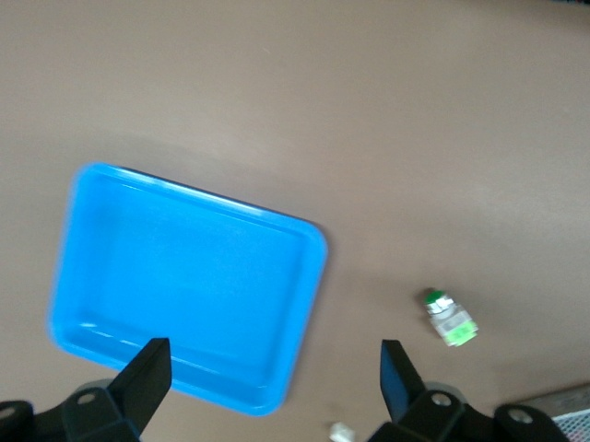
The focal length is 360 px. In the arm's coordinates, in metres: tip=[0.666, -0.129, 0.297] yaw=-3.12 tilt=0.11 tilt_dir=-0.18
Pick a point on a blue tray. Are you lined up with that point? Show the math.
Blue tray: pixel (209, 272)
Going straight down, the gripper lands at: (313, 261)
Gap right in the image ≈ -0.139 m
Gap up in the image ≈ -0.018 m
Image right, in the arm's axes = (cos(yaw), sin(yaw)) = (cos(-3.12), sin(-3.12)) = (-1.000, -0.022)
Image up, in the arm's axes = (-sin(yaw), cos(yaw)) = (0.022, -1.000)
Move = gap right × image right + gap up × image up = -0.139 × (-1.000, -0.022) + (-0.018) × (0.022, -1.000) = (0.139, 0.021) m
Target = tip + move = (0.666, -0.129) + (0.139, 0.021) = (0.805, -0.108) m
Length of the move = √(0.139² + 0.021²) = 0.141 m
Lined up (within 0.02 m)? 0.141 ≥ 0.02, so no
